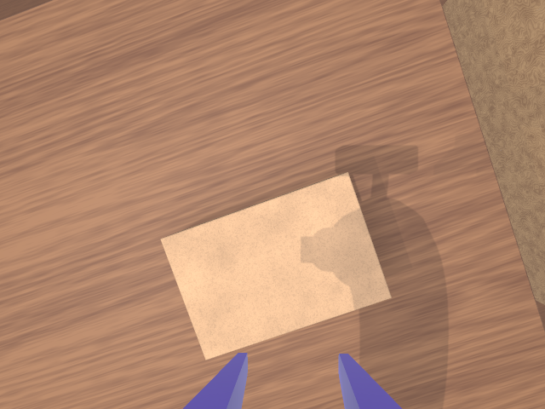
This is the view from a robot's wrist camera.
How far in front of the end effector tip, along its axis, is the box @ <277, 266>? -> roughly 19.7cm
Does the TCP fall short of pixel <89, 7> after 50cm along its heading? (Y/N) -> N
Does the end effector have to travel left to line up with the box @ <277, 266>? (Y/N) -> Y
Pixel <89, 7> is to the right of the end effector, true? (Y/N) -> N
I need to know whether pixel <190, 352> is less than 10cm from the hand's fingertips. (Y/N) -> N
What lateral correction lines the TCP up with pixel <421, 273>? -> 14.2cm right
